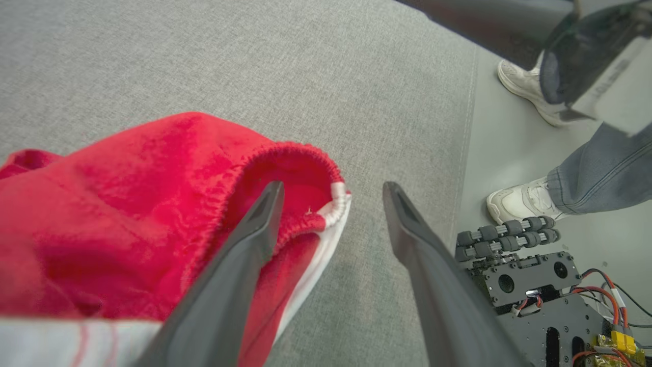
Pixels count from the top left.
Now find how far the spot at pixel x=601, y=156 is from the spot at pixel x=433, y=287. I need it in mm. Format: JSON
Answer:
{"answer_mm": 558}
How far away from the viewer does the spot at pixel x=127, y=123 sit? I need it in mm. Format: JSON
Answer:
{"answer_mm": 138}
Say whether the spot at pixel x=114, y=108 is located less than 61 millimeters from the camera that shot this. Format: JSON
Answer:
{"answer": false}
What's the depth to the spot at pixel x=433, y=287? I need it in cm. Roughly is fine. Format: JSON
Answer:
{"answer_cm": 7}
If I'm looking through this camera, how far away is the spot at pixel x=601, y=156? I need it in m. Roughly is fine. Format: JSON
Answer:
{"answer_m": 0.40}
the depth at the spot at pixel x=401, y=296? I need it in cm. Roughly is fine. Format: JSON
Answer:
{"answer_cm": 13}
